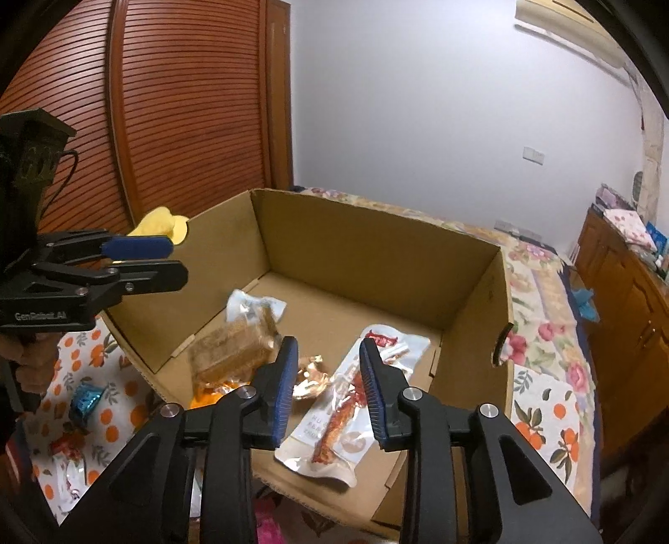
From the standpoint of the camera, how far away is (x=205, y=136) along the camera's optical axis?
78.9 cm

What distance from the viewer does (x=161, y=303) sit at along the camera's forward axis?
22.8 centimetres

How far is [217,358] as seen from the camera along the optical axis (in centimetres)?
19.2

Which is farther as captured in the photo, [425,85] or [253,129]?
[425,85]

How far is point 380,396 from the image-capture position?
0.262ft

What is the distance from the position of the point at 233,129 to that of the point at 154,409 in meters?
1.052

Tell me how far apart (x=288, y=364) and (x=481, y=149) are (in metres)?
1.925

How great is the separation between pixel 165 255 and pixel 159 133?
76.0 centimetres

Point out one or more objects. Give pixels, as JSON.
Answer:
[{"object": "orange-print cloth", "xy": [112, 402]}]

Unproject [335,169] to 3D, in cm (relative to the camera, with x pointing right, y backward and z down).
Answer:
(5.9, -203.5, -90.2)

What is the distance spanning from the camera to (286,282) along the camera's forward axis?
0.353 meters

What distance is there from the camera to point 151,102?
20.81 inches

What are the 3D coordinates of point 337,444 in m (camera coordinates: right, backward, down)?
(0.007, -0.171, 0.130)

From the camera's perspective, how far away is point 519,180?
53.66 inches

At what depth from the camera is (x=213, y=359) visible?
0.192 metres

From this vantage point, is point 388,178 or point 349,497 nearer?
point 349,497

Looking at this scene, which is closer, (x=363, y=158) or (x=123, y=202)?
(x=123, y=202)

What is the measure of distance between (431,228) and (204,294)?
25.9 cm
